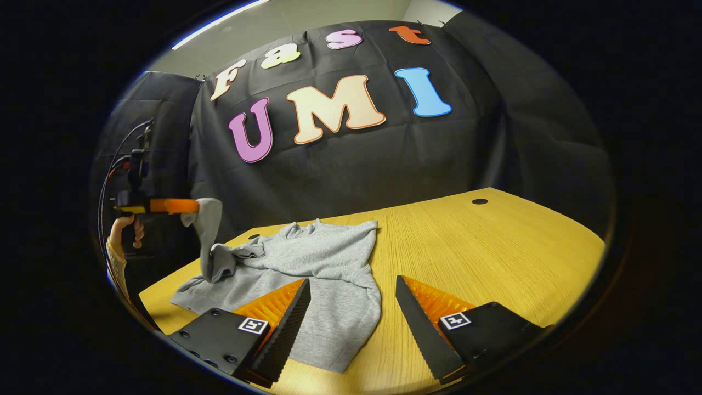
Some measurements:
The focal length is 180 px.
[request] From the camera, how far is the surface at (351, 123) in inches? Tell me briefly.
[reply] In camera coordinates, the surface at (351, 123) has a depth of 25.4 in.
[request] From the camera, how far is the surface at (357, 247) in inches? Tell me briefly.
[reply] In camera coordinates, the surface at (357, 247) has a depth of 15.3 in.
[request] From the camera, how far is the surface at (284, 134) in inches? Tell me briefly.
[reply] In camera coordinates, the surface at (284, 134) has a depth of 26.9 in.
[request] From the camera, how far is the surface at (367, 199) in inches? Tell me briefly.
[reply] In camera coordinates, the surface at (367, 199) has a depth of 28.3 in.
